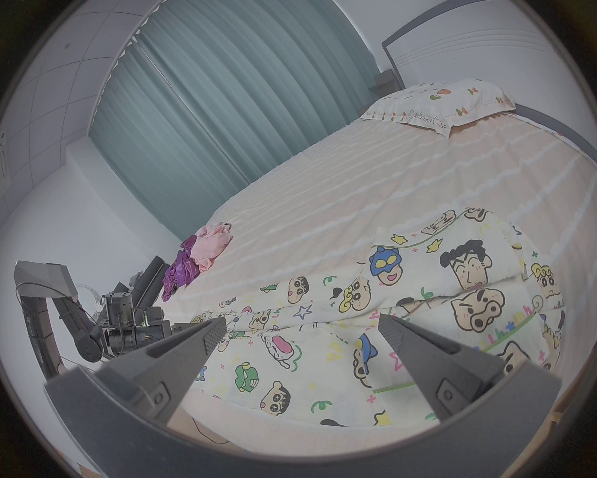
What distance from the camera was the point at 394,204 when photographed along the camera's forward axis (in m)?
0.258

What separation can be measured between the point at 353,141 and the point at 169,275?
1.071m

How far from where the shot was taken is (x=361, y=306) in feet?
0.532

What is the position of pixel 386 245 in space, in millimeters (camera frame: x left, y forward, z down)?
(-114, 191, 8)

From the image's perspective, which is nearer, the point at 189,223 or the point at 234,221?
the point at 234,221

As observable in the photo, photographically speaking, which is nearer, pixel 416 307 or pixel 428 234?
pixel 416 307

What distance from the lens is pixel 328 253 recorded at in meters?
0.275

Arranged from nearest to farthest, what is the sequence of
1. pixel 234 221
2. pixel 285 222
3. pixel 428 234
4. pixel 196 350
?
pixel 196 350 → pixel 428 234 → pixel 285 222 → pixel 234 221

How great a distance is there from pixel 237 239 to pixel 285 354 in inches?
18.98

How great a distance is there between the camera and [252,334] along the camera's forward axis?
211mm

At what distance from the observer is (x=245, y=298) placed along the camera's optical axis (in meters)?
0.304

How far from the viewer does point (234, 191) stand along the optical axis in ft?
5.665

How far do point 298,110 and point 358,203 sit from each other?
1379mm

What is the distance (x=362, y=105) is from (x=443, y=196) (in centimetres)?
154.0

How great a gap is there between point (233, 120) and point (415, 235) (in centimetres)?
170.2

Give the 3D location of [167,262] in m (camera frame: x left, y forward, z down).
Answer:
(1.954, 1.992, 0.344)

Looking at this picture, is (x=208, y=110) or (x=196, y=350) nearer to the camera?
(x=196, y=350)

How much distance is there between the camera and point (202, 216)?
6.416ft

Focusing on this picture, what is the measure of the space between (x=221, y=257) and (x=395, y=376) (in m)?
0.594

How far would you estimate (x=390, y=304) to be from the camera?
0.473 feet

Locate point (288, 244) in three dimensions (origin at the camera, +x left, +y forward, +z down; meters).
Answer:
(0.022, 0.361, 0.011)

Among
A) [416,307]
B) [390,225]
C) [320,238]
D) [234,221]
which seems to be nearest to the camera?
[416,307]

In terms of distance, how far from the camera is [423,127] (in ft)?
1.248
